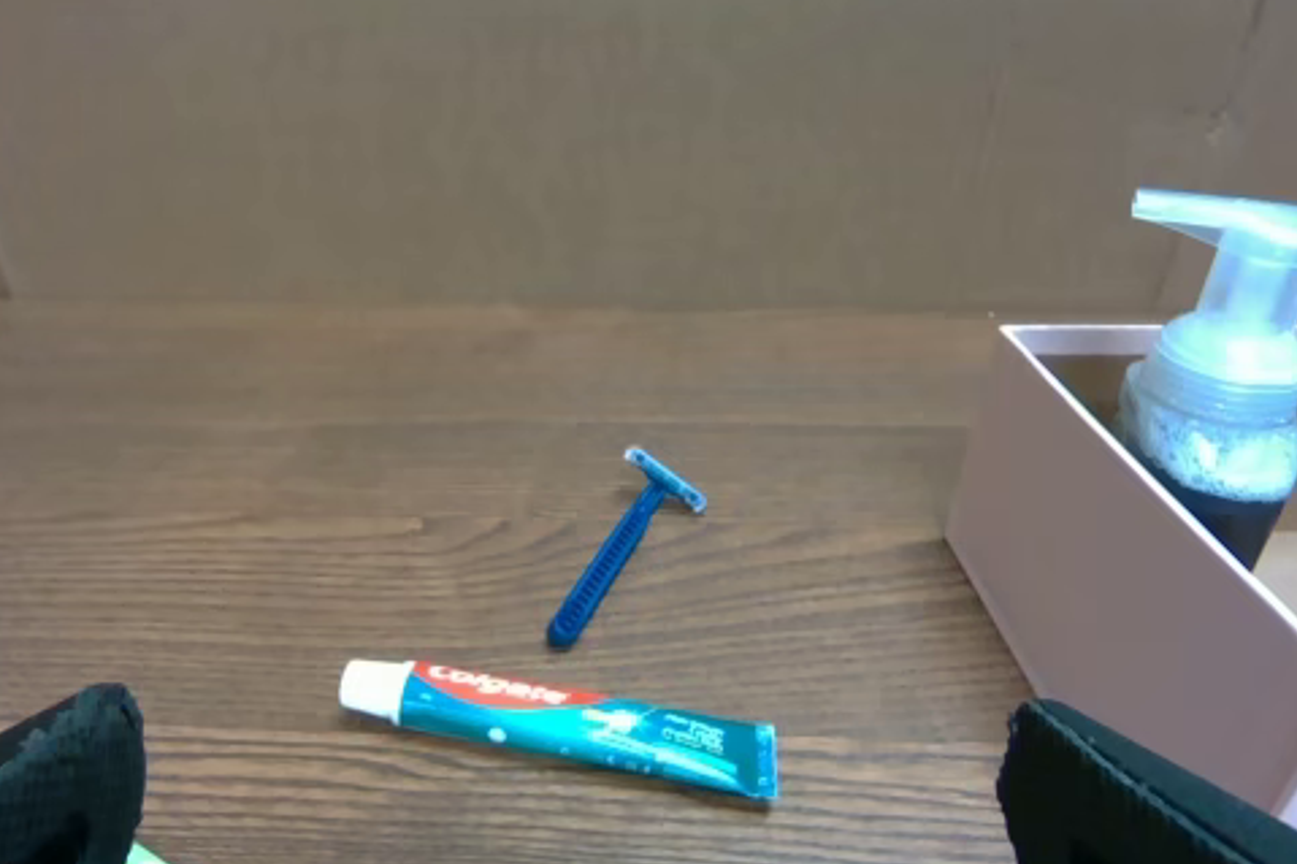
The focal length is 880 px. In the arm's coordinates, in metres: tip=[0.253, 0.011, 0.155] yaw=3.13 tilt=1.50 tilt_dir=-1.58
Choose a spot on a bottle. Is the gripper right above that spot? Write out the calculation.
Bottle: at (1211, 394)
Spot straight below the gripper: below the image
Error right in the image ~ 0.190 m
Error up in the image ~ 0.165 m
Image right, in the arm's axes = (cos(yaw), sin(yaw)) = (cos(3.13), sin(3.13)) = (-1.000, 0.012)
Image up, in the arm's axes = (-sin(yaw), cos(yaw)) = (-0.012, -1.000)
Move = error right * image right + error up * image up = 0.190 * (-1.000, 0.012) + 0.165 * (-0.012, -1.000) = (-0.192, -0.163) m
Goal = tip + move = (0.253, 0.011) + (-0.192, -0.163) = (0.061, -0.152) m
Distance to move = sqrt((-0.192)**2 + (-0.163)**2) = 0.252 m
Lined up (within 0.02 m)? 0.252 >= 0.02, so no
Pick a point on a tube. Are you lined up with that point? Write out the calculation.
Tube: at (616, 732)
Spot straight below the gripper: below the image
Error right in the image ~ 0.014 m
Error up in the image ~ 0.126 m
Image right, in the arm's axes = (cos(yaw), sin(yaw)) = (cos(3.13), sin(3.13)) = (-1.000, 0.012)
Image up, in the arm's axes = (-sin(yaw), cos(yaw)) = (-0.012, -1.000)
Move = error right * image right + error up * image up = 0.014 * (-1.000, 0.012) + 0.126 * (-0.012, -1.000) = (-0.016, -0.126) m
Goal = tip + move = (0.253, 0.011) + (-0.016, -0.126) = (0.237, -0.115) m
Distance to move = sqrt((-0.016)**2 + (-0.126)**2) = 0.127 m
Lined up (within 0.02 m)? 0.127 >= 0.02, so no
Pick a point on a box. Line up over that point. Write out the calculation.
Box: at (1265, 673)
Spot straight below the gripper: below the image
Error right in the image ~ 0.162 m
Error up in the image ~ 0.082 m
Image right, in the arm's axes = (cos(yaw), sin(yaw)) = (cos(3.13), sin(3.13)) = (-1.000, 0.012)
Image up, in the arm's axes = (-sin(yaw), cos(yaw)) = (-0.012, -1.000)
Move = error right * image right + error up * image up = 0.162 * (-1.000, 0.012) + 0.082 * (-0.012, -1.000) = (-0.163, -0.080) m
Goal = tip + move = (0.253, 0.011) + (-0.163, -0.080) = (0.090, -0.069) m
Distance to move = sqrt((-0.163)**2 + (-0.080)**2) = 0.182 m
Lined up before the move (within 0.02 m)? 0.182 >= 0.02, so no
